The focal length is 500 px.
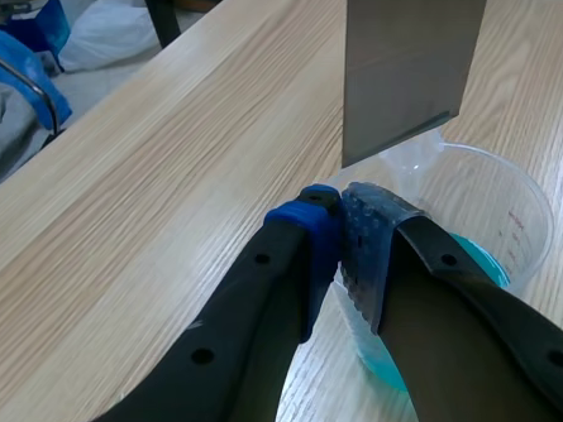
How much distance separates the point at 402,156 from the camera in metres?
0.23

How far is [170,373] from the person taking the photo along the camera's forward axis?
0.07m

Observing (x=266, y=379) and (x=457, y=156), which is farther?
(x=457, y=156)

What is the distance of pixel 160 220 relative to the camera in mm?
336

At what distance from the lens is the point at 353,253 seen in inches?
4.76

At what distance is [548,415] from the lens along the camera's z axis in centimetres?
6.1

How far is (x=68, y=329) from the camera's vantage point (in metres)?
0.29

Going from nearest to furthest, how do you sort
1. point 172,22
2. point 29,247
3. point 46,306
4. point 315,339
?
1. point 315,339
2. point 46,306
3. point 29,247
4. point 172,22

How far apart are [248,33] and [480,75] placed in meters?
0.23

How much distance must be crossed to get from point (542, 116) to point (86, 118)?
36.4 cm

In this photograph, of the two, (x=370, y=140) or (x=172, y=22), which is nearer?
(x=370, y=140)

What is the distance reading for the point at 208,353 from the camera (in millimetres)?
72

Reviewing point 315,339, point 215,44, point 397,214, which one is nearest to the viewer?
point 397,214

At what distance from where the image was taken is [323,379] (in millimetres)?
248

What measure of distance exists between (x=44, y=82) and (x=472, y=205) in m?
1.74

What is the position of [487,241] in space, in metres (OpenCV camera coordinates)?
(0.097, 0.015, 0.231)

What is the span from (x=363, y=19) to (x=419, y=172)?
13.7cm

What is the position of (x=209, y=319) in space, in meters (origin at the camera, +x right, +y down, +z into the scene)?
(-0.011, 0.017, 0.078)

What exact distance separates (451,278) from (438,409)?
0.03 m

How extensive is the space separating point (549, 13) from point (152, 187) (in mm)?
376

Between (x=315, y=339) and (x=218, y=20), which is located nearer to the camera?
(x=315, y=339)

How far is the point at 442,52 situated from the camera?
0.413 ft

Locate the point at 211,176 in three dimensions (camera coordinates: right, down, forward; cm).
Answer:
(-4.9, -2.5, 35.6)
